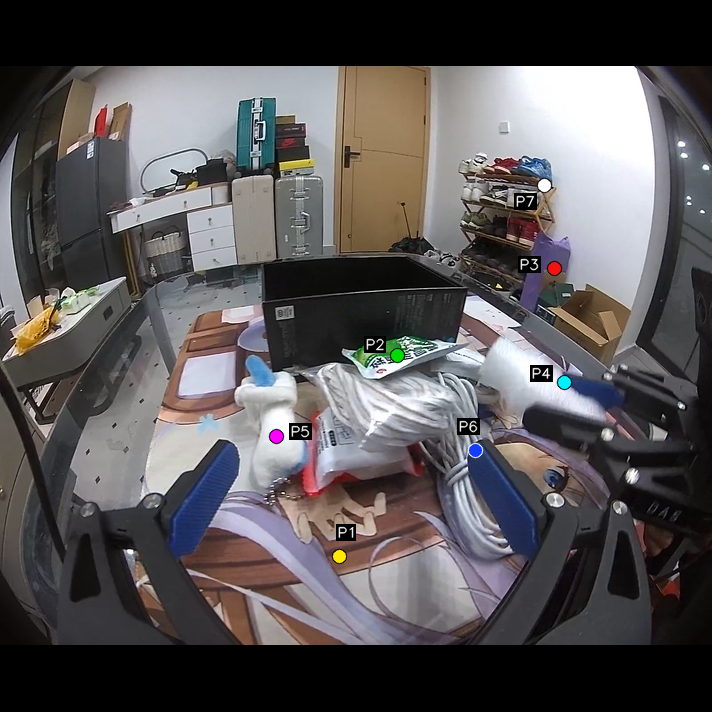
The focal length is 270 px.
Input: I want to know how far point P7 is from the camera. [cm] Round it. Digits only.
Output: 106
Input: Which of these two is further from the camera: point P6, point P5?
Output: point P5
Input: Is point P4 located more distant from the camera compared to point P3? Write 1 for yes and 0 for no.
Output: 0
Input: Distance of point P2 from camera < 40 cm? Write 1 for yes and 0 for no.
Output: 1
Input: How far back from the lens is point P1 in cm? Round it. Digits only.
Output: 11
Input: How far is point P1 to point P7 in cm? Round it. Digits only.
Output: 186
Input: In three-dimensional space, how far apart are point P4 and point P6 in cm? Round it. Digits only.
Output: 9
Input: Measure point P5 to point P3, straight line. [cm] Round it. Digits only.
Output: 165
